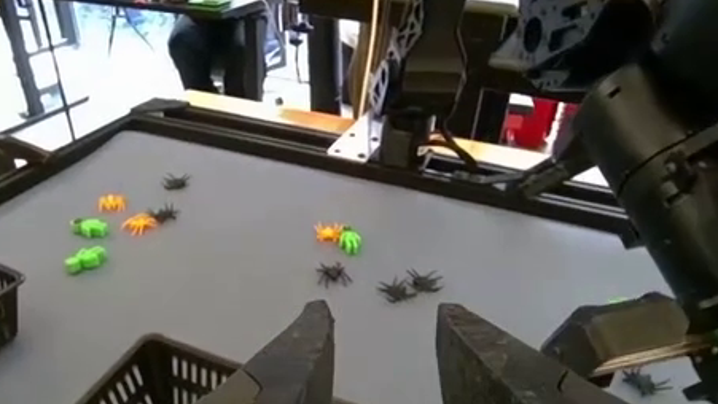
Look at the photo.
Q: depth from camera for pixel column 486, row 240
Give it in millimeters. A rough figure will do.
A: Maybe 531 mm.
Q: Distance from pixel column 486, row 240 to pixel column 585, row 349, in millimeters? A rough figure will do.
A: 353 mm
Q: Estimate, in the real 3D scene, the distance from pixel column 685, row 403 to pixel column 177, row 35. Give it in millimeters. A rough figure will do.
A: That's roughly 2672 mm.
